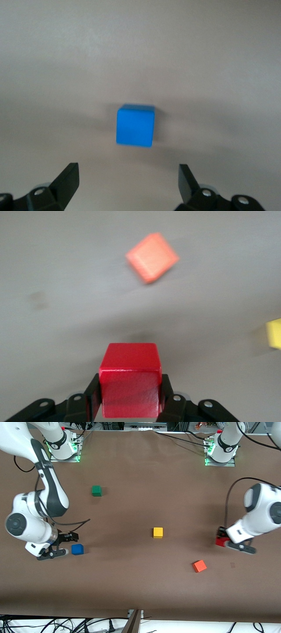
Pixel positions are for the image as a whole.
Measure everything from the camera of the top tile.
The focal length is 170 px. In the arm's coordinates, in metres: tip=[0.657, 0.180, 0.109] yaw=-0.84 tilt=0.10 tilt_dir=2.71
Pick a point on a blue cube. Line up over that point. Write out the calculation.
Blue cube: at (135, 125)
Where the gripper would land: (137, 142)
Gap right in the picture ~ -0.002 m
Gap up in the picture ~ 0.025 m
Picture right, in the arm's axes = (cos(yaw), sin(yaw)) = (cos(-0.84), sin(-0.84)) = (0.667, -0.745)
Picture up, in the arm's axes = (-sin(yaw), cos(yaw)) = (0.745, 0.667)
Move = gap right * picture right + gap up * picture up = -0.002 * (0.667, -0.745) + 0.025 * (0.745, 0.667) = (0.017, 0.018) m
New position = tip + move = (0.657, 0.180) + (0.017, 0.018) = (0.674, 0.198) m
Distance to move = sqrt(0.017**2 + 0.018**2) = 0.025 m
Lined up to begin with (within 0.02 m)? 0.025 >= 0.02, so no
